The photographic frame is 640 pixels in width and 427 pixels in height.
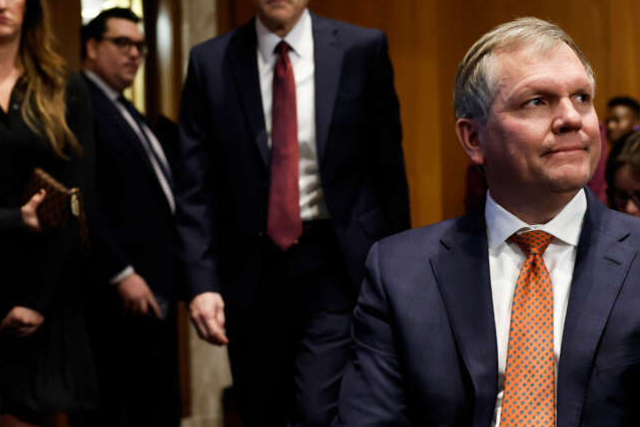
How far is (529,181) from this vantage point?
1.84 metres

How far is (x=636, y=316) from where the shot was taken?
1.69 m

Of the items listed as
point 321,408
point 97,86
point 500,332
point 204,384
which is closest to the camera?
point 500,332

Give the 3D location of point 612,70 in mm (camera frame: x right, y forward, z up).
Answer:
(1497, 5814, 732)

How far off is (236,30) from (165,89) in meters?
2.51

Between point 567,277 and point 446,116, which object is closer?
point 567,277

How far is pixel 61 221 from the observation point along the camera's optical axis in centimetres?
268

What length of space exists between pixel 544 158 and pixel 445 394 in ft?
1.36

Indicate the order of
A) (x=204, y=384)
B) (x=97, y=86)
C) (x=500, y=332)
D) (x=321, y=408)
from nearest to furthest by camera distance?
(x=500, y=332), (x=321, y=408), (x=97, y=86), (x=204, y=384)

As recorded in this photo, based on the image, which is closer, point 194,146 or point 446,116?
point 194,146

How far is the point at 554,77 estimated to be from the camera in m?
1.84

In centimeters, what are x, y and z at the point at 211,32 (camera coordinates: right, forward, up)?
(-53, 568, 88)

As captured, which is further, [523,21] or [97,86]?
[97,86]

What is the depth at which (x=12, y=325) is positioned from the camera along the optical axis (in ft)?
8.69

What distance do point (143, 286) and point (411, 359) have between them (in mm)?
2109

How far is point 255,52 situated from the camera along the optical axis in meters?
2.90

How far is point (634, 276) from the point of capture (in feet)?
5.65

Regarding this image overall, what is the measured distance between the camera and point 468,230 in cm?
187

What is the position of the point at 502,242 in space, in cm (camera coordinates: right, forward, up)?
(30, 184, -5)

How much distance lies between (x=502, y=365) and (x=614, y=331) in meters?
0.18

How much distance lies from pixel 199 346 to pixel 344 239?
109 inches

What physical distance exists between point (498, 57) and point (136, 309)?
212 cm

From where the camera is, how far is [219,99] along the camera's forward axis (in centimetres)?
287
